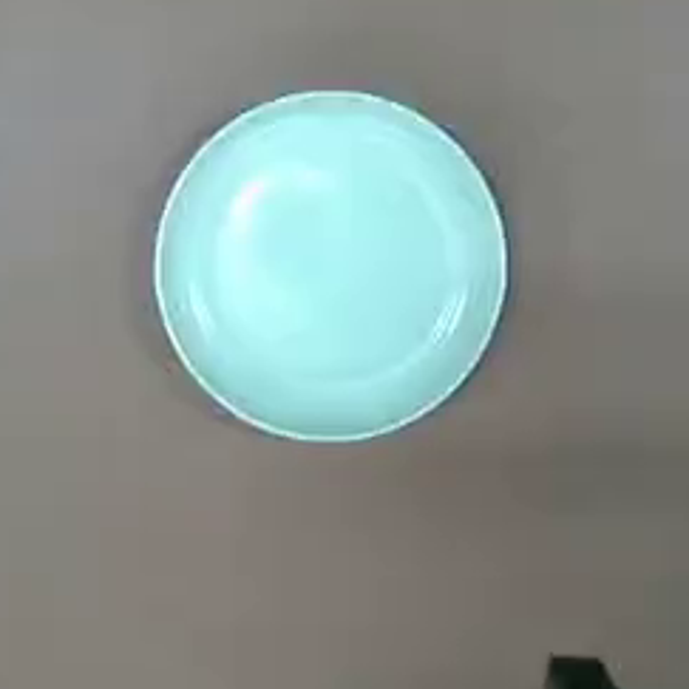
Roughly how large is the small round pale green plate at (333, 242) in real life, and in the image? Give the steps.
True size ~ 20.1 cm
Edges: (154, 266), (506, 266)
Size in the image = 506 - 154 = 352 px
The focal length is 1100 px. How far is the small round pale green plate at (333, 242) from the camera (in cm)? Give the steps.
Distance = focal length * true size / size in the image = 1100 * 20.1 / 352 = 62.8 cm
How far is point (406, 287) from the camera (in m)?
0.638
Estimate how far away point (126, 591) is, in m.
0.664
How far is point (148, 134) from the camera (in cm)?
63.9
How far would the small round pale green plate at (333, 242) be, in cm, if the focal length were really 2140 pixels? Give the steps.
Distance = focal length * true size / size in the image = 2140 * 20.1 / 352 = 122.2 cm
